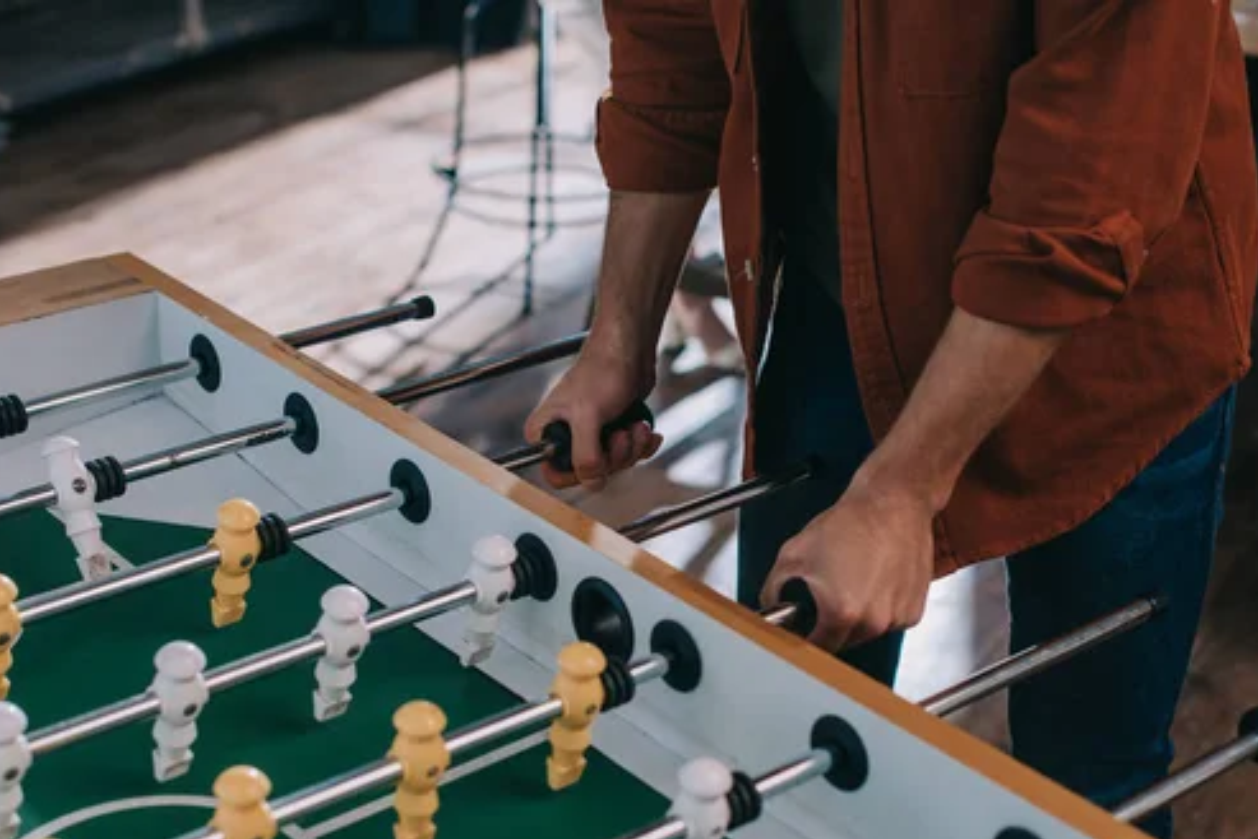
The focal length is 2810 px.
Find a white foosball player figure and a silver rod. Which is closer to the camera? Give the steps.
White foosball player figure: at (700, 832), depth: about 184.1 cm
Silver rod: at (1039, 659), depth: about 202.7 cm
Compare the depths: 184.1 < 202.7
Closer to the camera: white foosball player figure
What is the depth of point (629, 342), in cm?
257.6
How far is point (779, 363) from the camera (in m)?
2.60
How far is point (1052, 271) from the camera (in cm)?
210.3
